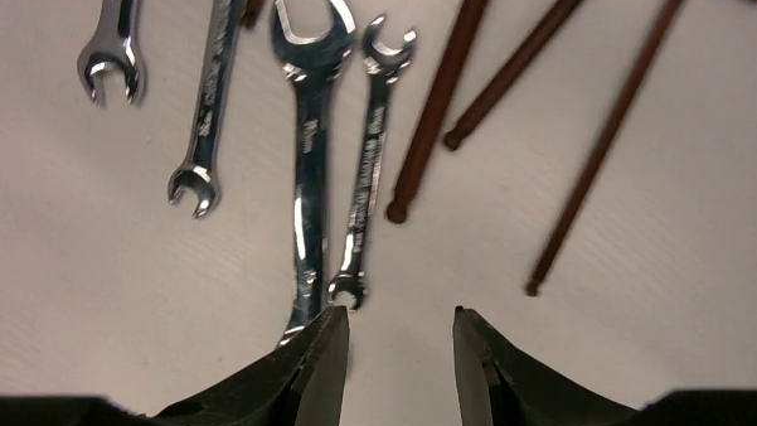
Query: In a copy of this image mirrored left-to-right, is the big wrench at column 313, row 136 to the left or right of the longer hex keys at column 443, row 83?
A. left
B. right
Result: B
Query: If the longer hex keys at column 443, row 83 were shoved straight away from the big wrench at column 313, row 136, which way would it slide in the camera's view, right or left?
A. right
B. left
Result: A
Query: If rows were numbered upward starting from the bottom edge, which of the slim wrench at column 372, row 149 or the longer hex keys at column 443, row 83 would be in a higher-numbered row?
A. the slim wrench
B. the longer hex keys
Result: B
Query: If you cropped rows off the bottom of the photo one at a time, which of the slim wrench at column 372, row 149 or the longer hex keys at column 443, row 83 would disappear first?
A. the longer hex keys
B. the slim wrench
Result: B
